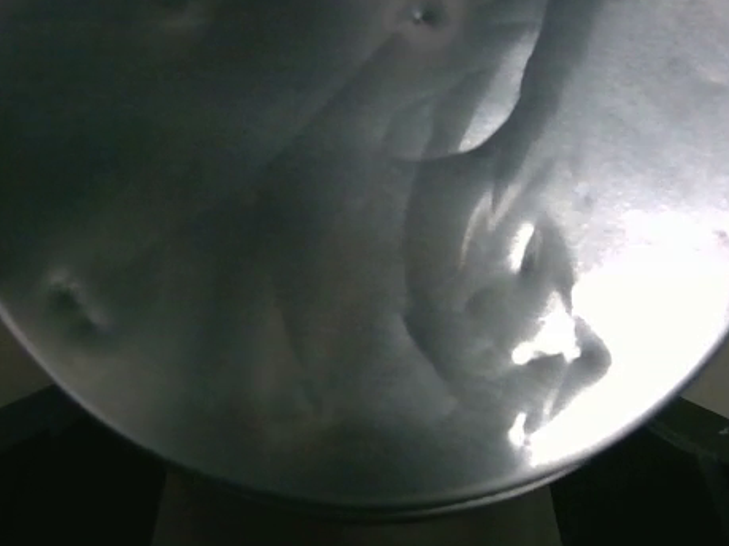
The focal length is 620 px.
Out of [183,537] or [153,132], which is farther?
[183,537]

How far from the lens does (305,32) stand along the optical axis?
0.06 m

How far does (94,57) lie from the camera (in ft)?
0.20

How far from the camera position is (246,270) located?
57 mm

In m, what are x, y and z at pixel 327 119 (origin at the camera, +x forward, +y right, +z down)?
(0.061, -0.004, -0.015)

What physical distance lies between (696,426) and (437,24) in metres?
0.07

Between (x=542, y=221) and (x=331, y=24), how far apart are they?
2.9cm

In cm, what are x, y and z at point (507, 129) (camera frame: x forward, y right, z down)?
(6.1, 1.4, -1.4)

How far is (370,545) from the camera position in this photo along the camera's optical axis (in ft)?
0.47

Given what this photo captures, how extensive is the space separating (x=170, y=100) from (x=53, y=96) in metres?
0.01

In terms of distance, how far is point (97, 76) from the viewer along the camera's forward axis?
61 mm

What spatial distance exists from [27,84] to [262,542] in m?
0.12

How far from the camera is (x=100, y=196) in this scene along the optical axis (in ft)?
0.19

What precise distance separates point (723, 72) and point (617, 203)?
19 mm

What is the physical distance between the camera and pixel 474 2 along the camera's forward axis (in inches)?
2.50

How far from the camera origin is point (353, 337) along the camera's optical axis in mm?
56

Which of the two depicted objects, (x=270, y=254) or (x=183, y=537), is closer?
(x=270, y=254)

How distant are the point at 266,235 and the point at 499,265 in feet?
0.07

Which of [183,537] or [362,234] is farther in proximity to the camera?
[183,537]

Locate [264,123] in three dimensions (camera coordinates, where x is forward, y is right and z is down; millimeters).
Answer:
(60, -10, -15)

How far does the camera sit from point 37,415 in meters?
0.09
